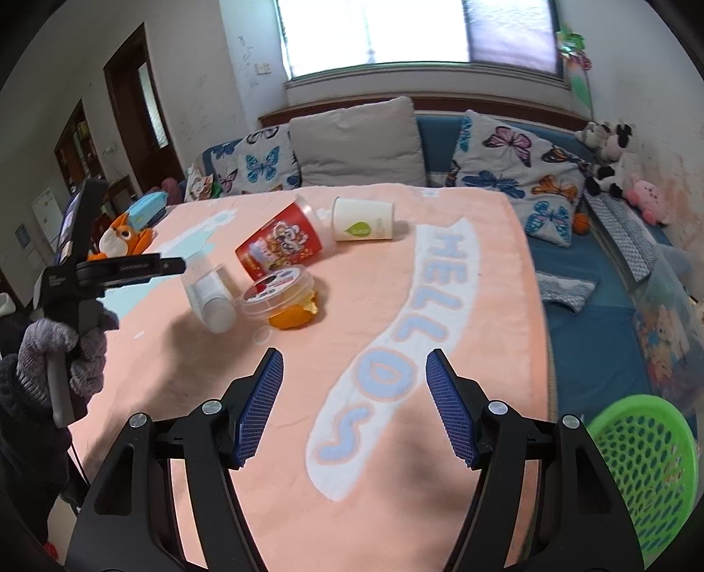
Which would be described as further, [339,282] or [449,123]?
[449,123]

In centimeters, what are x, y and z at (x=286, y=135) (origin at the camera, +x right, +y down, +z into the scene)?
(-33.7, -72.9, 116.3)

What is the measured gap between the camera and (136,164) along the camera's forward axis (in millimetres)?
1805

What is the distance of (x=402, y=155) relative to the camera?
102.0cm

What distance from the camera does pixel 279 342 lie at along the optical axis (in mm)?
281

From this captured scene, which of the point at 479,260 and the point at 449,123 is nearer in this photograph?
the point at 479,260

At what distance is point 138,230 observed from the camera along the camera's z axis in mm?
581

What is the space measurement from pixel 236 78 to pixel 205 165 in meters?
0.606

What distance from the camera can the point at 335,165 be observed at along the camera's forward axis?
1.116m

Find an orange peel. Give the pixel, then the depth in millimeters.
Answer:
(295, 316), 277 millimeters

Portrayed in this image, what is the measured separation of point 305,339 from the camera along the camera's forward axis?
0.918ft

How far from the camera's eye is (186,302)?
355mm

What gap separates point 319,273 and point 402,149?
2.890 feet

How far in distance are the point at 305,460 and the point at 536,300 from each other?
0.294 meters

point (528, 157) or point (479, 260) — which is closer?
point (479, 260)

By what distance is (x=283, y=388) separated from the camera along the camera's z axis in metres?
0.239

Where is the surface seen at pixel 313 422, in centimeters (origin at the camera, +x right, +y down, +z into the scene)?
(-3.6, 11.9, 21.1)

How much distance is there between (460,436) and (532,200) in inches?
41.28
